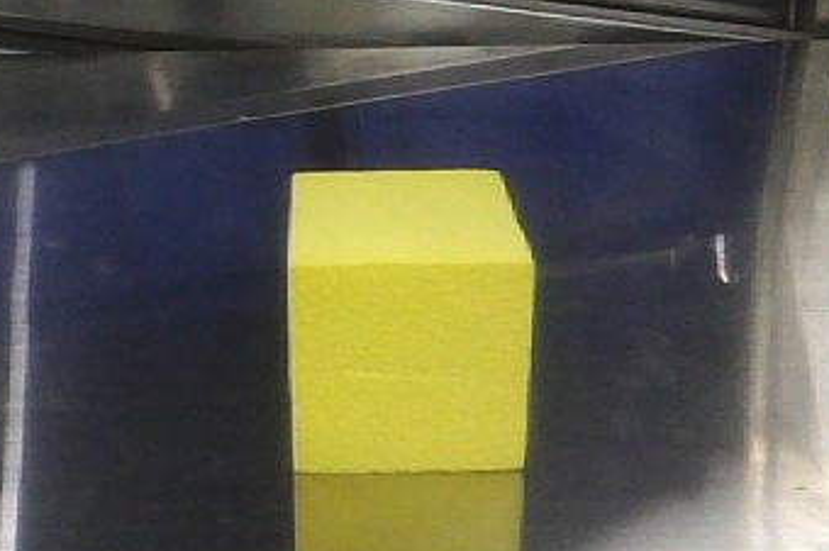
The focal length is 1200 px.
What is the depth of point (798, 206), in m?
0.714
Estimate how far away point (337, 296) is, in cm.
29.0
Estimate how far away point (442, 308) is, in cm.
29.0
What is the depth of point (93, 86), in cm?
68.2
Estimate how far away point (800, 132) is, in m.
0.703
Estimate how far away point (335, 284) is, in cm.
29.0
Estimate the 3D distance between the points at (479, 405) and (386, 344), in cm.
2.9
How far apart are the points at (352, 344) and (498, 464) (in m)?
0.050
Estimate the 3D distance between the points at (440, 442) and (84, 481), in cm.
9.3
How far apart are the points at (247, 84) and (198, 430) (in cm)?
38.1
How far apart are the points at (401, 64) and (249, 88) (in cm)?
8.8
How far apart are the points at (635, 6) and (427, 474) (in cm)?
47.2
